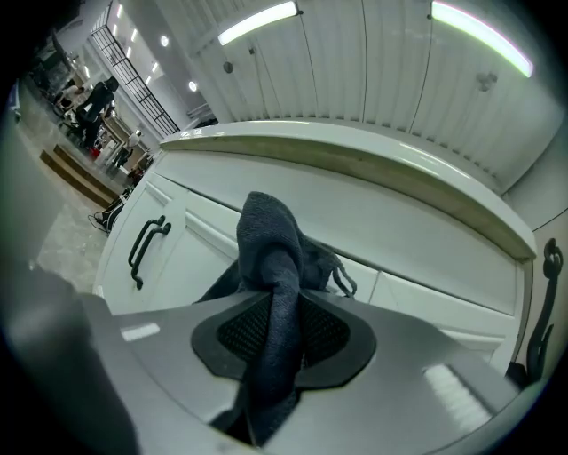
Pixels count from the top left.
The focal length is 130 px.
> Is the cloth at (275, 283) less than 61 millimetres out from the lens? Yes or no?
no
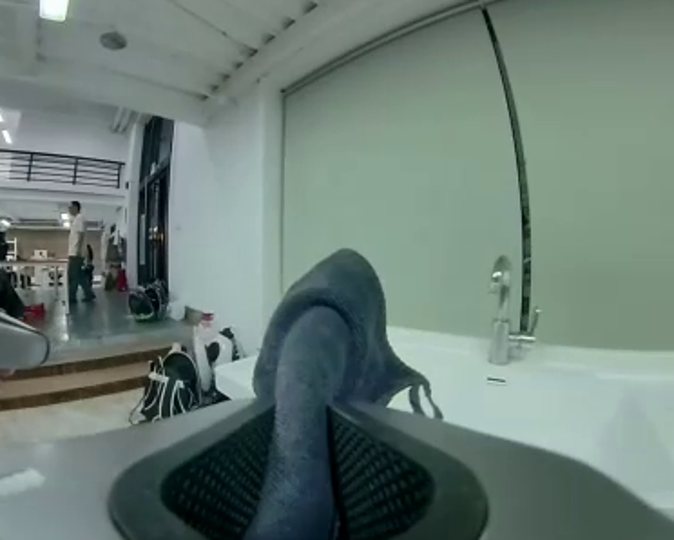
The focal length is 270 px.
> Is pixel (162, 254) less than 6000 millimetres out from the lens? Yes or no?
yes
